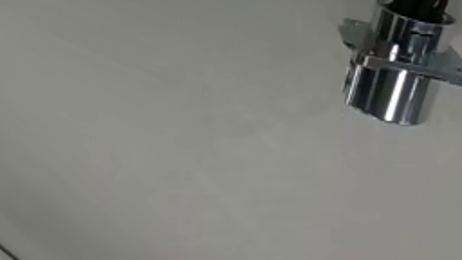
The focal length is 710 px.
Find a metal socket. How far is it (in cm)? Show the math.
Location: (394, 67)
Edges: (348, 66), (459, 57)
Span in the image = √((459 - 348)² + (66 - 57)²) = 111 px
Real span ≈ 3.0 cm
Distance from the camera = focal length × real span / span in the image = 710 × 3.0 / 111 = 19.2 cm
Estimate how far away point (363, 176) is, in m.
0.265
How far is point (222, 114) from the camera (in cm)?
27.9
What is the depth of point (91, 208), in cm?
37.4
